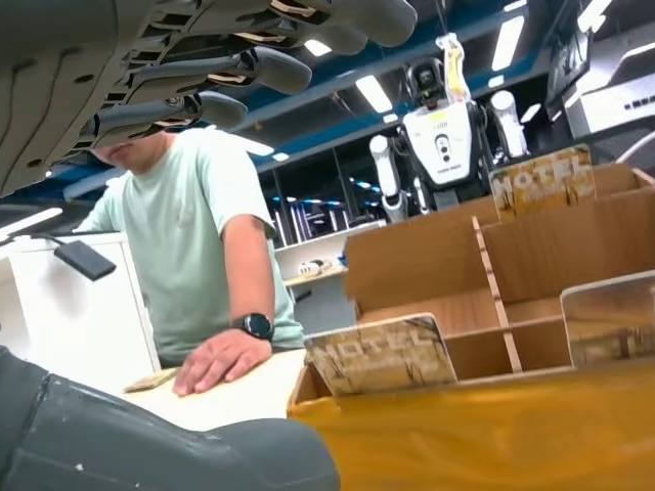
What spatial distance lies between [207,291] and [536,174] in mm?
747

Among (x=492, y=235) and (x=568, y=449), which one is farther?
(x=492, y=235)

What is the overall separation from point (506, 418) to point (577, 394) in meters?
0.025

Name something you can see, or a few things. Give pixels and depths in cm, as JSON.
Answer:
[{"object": "brown wooden divided box", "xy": [513, 276], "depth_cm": 26.6}]

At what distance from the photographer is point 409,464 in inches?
6.76

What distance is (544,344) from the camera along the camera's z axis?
0.594 feet

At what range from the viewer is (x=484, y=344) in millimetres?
188

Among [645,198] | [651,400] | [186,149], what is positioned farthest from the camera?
[186,149]

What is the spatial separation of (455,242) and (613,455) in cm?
16.0

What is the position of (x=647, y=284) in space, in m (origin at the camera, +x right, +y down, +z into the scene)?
(0.092, 0.011, 0.134)

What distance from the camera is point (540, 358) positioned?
0.598 ft

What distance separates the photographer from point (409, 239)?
30.1cm

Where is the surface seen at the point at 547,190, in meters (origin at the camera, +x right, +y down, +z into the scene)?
(0.121, -0.030, 0.254)

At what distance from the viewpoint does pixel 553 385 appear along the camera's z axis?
15.5 cm

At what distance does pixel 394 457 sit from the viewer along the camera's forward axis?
173mm

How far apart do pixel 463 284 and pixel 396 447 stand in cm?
14.6

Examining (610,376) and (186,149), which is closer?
(610,376)

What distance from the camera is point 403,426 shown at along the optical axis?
0.171 metres
